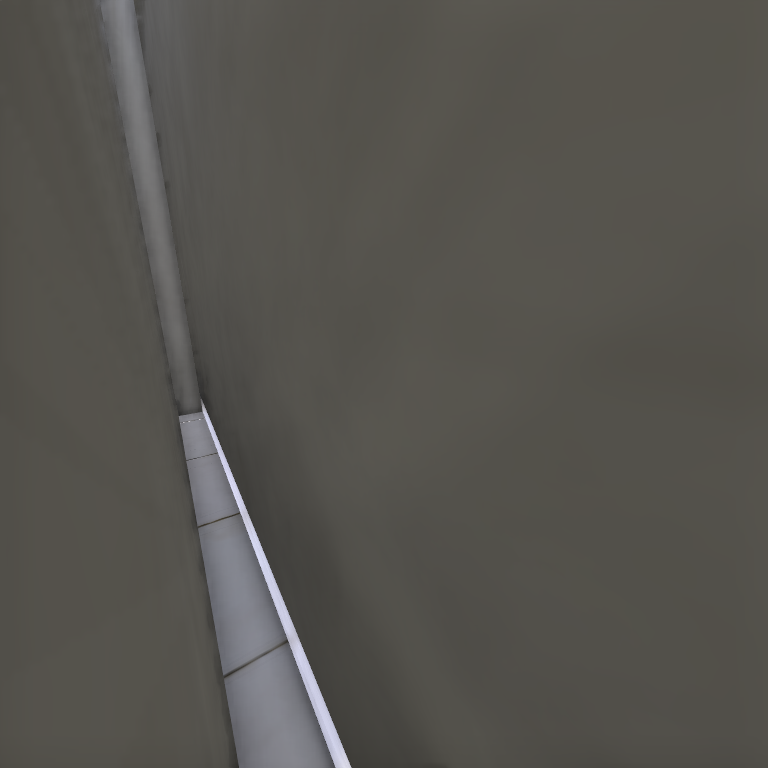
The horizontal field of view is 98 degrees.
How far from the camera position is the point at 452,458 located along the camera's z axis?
5.48 inches

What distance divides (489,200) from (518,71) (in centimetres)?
3.1

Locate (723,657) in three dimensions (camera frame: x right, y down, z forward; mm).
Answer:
(75, 60, 74)

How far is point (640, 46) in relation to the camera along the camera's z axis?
6.9 centimetres

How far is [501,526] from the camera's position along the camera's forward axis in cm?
12.2

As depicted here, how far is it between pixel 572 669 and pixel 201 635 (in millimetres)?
159

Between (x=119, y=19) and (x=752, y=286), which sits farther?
(x=119, y=19)

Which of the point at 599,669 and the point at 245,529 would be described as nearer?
the point at 599,669

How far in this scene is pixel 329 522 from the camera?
28.5 cm

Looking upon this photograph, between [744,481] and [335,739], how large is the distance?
0.528 metres

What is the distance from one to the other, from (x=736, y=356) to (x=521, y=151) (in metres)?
0.073

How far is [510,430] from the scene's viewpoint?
0.112 meters

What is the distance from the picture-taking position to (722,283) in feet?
0.212

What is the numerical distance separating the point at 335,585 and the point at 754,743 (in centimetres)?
27.8

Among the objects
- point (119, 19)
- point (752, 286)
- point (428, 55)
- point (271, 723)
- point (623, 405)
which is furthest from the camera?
point (119, 19)

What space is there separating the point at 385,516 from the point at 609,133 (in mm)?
188

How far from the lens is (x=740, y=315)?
6.3 centimetres

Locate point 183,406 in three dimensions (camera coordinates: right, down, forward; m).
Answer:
(-0.935, 0.105, 1.561)

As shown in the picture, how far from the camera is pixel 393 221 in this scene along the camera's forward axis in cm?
14.7

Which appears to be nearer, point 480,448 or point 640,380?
point 640,380

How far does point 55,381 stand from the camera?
28 millimetres

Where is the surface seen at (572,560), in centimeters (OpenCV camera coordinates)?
(5.7, 5.3, 10.1)

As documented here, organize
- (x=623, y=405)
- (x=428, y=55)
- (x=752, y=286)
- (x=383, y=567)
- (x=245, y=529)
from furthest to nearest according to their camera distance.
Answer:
1. (x=245, y=529)
2. (x=383, y=567)
3. (x=428, y=55)
4. (x=623, y=405)
5. (x=752, y=286)
